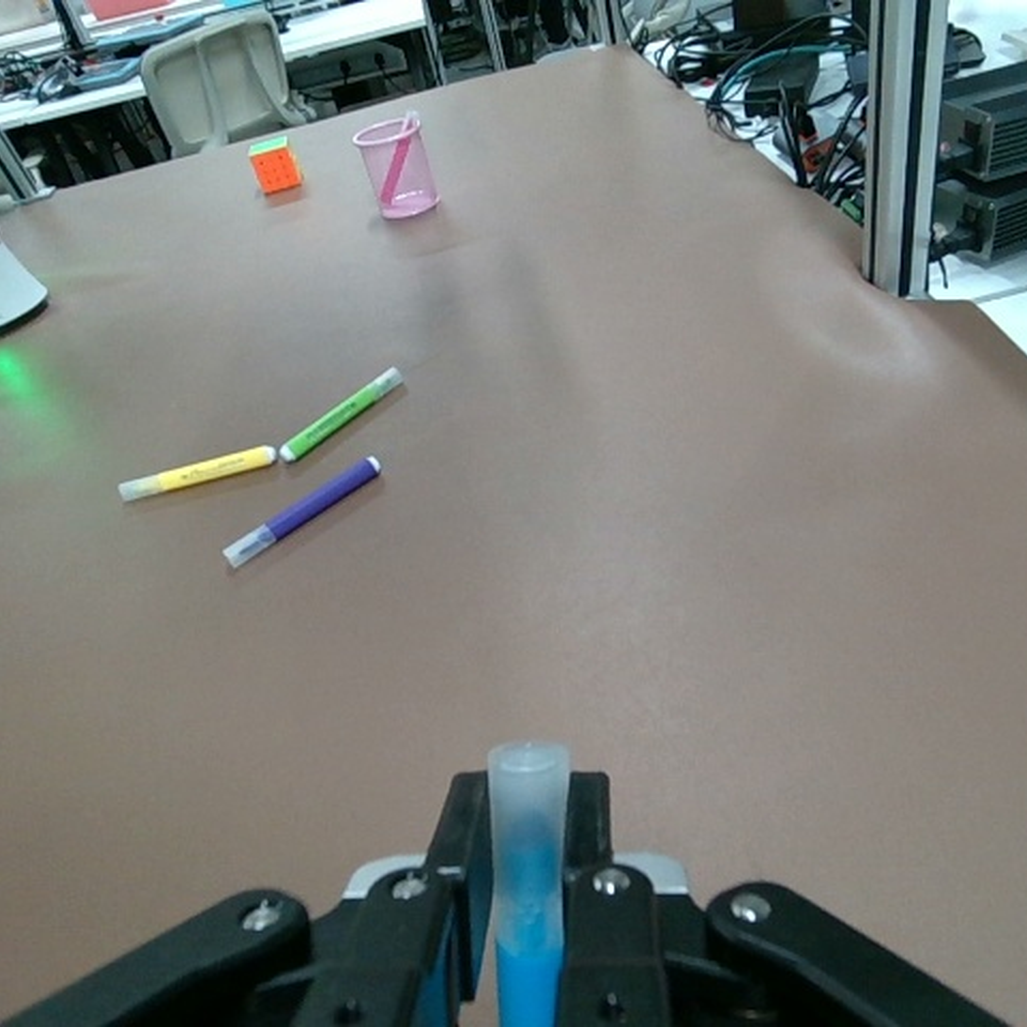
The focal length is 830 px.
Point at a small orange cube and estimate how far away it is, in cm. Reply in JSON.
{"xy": [277, 163], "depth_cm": 127.7}
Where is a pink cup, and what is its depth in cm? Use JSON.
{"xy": [396, 167], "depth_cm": 105.4}
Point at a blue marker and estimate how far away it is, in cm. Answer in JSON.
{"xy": [527, 867], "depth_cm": 14.6}
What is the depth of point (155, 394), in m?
0.83
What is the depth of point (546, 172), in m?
1.14
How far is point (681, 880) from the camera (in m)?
0.15
